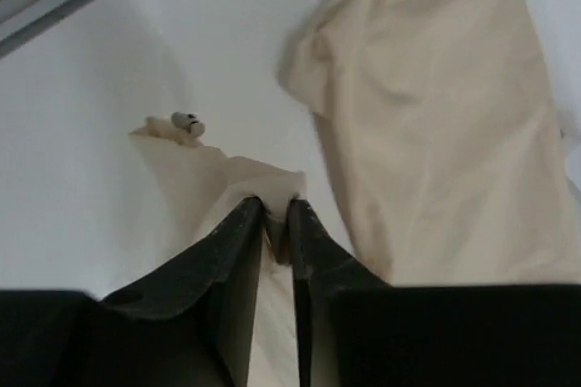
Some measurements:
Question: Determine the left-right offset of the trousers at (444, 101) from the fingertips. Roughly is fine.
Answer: 12 centimetres right.

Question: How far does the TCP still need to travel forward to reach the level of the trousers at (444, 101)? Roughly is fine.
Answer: 20 centimetres.

